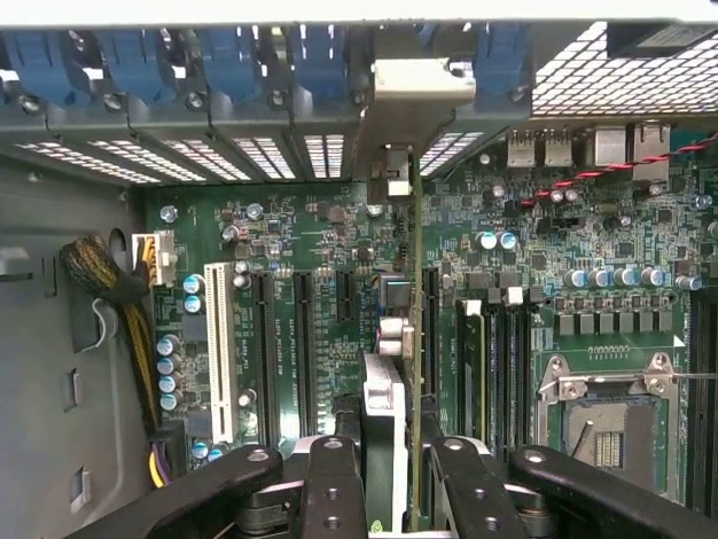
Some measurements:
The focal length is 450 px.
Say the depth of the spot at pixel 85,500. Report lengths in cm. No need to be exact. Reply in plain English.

Somewhere near 17 centimeters.

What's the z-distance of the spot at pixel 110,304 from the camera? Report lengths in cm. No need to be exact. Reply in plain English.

That's 18 centimeters.

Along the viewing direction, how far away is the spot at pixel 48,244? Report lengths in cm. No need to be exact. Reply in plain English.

The camera is 15 centimeters from the spot at pixel 48,244.

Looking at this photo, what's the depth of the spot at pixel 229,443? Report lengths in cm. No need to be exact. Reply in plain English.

Looks like 23 centimeters.

